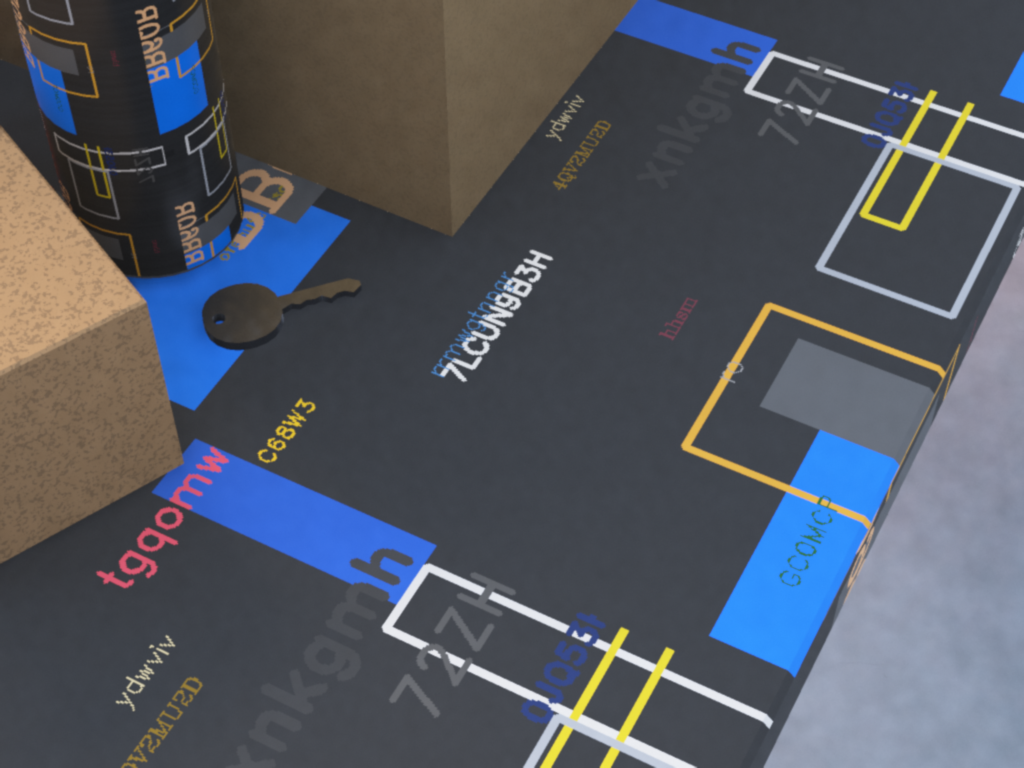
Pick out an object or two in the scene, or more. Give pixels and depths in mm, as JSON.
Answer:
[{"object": "key", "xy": [261, 311], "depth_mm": 545}]

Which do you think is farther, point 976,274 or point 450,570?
point 976,274

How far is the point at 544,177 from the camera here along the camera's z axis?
1.922ft

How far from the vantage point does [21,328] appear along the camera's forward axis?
0.45 m

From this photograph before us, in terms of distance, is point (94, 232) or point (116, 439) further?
point (94, 232)

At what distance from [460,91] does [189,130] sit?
7.9 centimetres

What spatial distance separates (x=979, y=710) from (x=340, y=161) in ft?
3.18

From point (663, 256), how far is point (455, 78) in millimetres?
88

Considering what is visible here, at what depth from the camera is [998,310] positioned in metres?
1.65

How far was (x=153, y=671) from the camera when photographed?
0.47 meters

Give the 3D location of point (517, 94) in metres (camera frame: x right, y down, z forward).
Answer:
(0.002, -0.091, 0.573)

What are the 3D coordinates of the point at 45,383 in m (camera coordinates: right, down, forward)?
(-0.116, 0.000, 0.456)

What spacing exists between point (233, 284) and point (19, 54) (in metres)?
0.13

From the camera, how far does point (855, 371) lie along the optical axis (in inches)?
21.01

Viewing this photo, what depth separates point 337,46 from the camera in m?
0.53

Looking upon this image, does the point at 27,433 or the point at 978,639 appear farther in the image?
the point at 978,639

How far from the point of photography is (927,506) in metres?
1.51

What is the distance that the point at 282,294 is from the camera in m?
0.55
